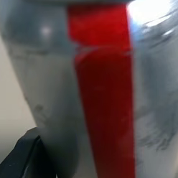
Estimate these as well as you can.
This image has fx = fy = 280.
Q1. Between the surface at x=55, y=29 and the surface at x=70, y=152, which is nearer the lens?
A1. the surface at x=55, y=29

Q2. what depth is the silver bottle at x=106, y=87 at
A rough figure will do. Spell it out.
A2. sixty-seven millimetres

Q3. From the camera, how far is the surface at x=45, y=15? A rough figure will do. Spell it out.
A3. sixty-five millimetres

